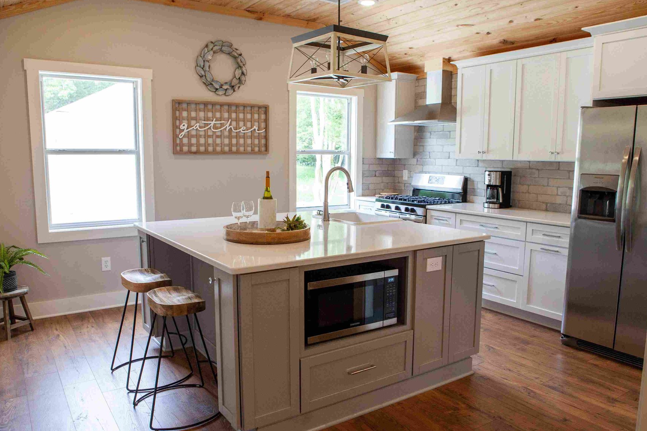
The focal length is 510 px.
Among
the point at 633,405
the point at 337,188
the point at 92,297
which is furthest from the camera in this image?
the point at 337,188

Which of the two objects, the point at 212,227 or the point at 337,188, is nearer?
the point at 212,227

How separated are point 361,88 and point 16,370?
4.40 meters

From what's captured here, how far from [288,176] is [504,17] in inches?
99.9

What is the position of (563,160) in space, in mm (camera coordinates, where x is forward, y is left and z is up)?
(4252, -1996, 458)

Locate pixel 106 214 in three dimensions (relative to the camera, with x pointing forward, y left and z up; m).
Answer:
(4.59, 1.96, 0.01)

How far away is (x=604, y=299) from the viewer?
3.48 m

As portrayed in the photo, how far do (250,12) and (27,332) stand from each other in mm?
3424

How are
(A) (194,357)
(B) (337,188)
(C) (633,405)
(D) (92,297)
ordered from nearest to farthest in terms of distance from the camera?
(C) (633,405) → (A) (194,357) → (D) (92,297) → (B) (337,188)

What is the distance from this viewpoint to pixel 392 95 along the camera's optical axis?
19.2 feet

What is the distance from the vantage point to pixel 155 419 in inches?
104

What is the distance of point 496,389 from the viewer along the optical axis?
303 centimetres

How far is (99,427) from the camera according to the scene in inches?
100

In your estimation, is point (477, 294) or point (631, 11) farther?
point (631, 11)

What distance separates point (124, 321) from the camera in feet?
13.7

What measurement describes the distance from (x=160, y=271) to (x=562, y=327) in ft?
9.57

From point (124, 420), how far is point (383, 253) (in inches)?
62.7

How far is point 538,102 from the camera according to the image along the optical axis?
438cm

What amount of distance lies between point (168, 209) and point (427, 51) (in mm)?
3128

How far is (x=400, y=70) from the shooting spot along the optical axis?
20.2 feet

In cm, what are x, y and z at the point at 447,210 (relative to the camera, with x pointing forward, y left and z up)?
(482, -117, 5)

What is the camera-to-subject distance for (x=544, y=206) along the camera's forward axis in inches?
187

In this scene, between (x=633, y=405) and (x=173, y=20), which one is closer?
(x=633, y=405)
